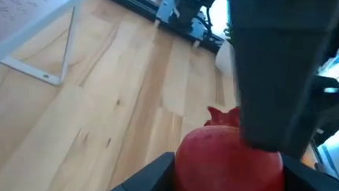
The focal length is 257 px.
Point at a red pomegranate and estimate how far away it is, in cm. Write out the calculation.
Position in the image: (226, 181)
Endpoints: (173, 181), (283, 184)
Size in pixels = √((283 - 173)² + (184 - 181)²) = 110 px
Actual size ≈ 3.7 cm
Depth = focal length · actual size / size in pixels = 257 · 3.7 / 110 = 8.6 cm
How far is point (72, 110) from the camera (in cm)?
32.4
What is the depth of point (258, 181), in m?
0.082
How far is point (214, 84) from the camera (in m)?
0.555
